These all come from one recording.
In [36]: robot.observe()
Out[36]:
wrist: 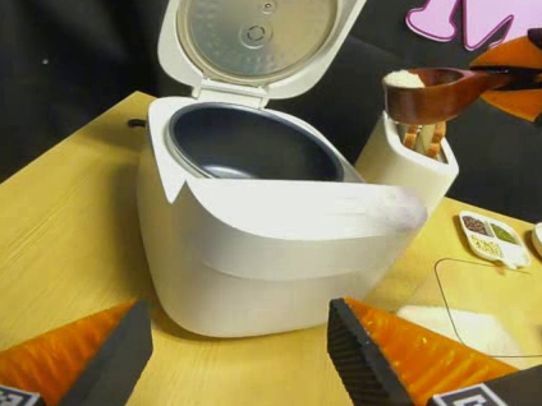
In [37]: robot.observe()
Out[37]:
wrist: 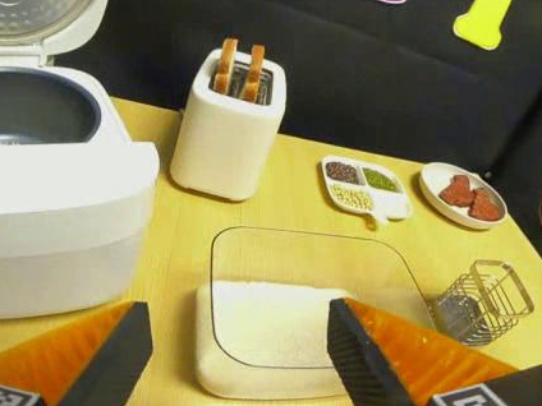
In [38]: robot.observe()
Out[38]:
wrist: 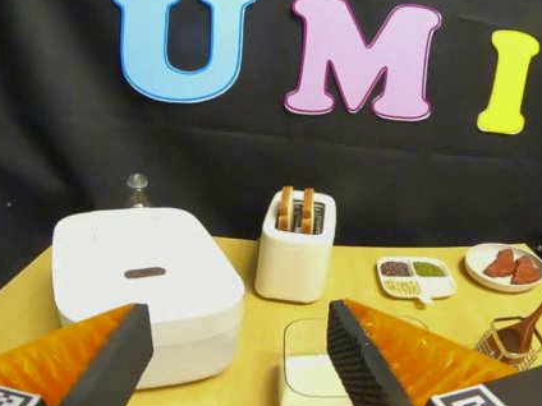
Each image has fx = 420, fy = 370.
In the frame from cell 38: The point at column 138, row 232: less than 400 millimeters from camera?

no

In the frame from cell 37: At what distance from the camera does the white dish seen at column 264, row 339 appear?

405 millimeters

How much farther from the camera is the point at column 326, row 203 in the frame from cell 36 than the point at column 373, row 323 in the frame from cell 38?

180 millimeters

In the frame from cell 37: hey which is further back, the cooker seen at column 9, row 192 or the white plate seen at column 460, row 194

the white plate

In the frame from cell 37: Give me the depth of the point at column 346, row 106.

870 millimeters

